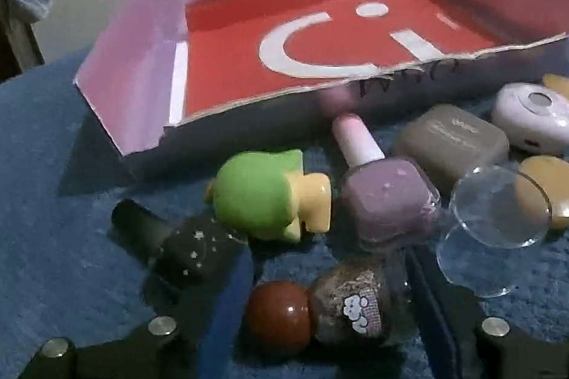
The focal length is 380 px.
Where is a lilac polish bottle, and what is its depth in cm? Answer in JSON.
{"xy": [391, 201], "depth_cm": 14.3}
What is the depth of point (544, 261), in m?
0.133
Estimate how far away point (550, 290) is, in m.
0.122
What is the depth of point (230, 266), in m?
0.098
